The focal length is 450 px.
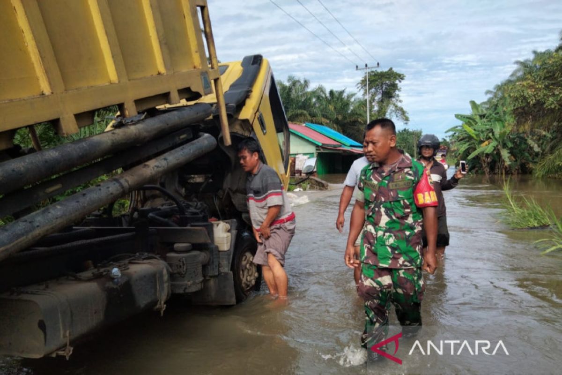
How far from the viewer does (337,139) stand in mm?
31875

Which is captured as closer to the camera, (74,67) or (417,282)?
(74,67)

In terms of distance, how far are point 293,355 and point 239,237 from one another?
147 cm

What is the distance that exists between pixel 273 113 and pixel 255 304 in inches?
107

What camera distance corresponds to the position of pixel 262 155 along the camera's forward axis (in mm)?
4910

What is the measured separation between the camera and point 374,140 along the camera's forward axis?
314 cm

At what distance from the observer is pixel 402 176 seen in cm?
309

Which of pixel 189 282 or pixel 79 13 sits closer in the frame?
pixel 79 13

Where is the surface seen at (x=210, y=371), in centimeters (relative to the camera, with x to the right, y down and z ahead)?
(-50, 131, 321)

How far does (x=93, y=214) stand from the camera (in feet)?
14.8

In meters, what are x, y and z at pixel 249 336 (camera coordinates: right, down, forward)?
(-0.26, 1.27, 3.84)

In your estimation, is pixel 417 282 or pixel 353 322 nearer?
pixel 417 282

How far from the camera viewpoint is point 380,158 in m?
3.16

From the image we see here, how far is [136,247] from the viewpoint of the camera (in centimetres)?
365

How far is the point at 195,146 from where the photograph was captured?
3439mm

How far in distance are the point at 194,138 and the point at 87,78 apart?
1.59m

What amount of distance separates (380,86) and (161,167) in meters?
46.5

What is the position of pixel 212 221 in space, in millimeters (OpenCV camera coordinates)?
(-659, 326, 4328)

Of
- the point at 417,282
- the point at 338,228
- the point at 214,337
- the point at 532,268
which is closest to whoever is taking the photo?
the point at 417,282

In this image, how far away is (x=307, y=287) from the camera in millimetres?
5301

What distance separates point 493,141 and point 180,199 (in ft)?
74.9

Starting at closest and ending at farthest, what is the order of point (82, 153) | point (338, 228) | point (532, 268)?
1. point (82, 153)
2. point (338, 228)
3. point (532, 268)

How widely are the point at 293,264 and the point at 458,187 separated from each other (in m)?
15.7
